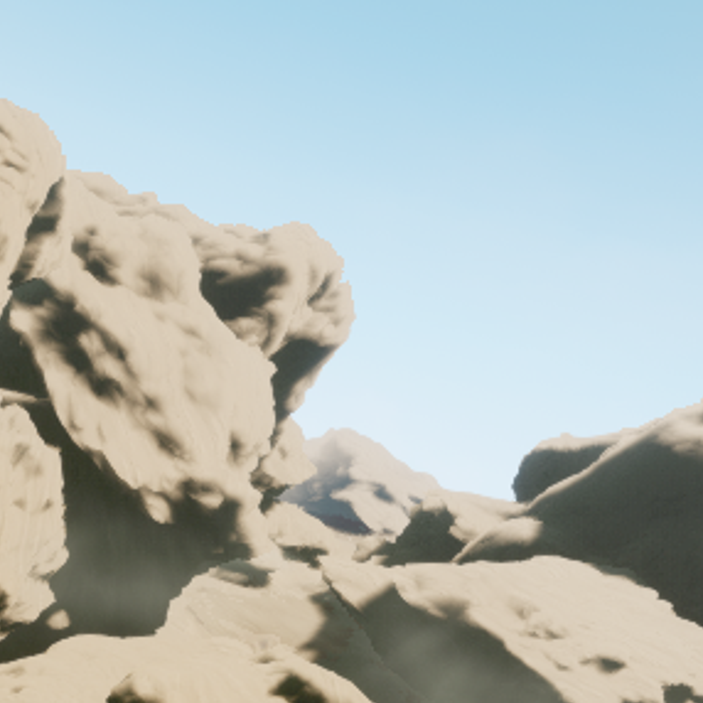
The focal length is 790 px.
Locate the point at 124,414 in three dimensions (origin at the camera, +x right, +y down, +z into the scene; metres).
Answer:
(-20.46, 5.78, 68.75)

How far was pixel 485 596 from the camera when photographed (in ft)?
220

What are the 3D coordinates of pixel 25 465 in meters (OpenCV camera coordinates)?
(-23.76, 8.31, 54.50)

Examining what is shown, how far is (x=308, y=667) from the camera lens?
33.7 metres

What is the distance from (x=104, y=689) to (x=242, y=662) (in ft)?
23.6

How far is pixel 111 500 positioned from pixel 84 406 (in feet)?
27.4

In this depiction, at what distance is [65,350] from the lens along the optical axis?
234 ft

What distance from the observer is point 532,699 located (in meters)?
56.6

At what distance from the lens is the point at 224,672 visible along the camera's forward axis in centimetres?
3222

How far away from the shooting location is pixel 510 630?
62944 millimetres

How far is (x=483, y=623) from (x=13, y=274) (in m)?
45.9

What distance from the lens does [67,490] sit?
62402mm

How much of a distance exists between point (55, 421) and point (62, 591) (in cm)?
1516

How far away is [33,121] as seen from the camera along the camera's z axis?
59155mm

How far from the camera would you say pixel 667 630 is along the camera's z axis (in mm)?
67744

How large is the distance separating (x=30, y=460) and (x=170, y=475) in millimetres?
13964

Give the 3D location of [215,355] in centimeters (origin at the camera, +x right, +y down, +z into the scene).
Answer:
(-1380, 79, 7847)
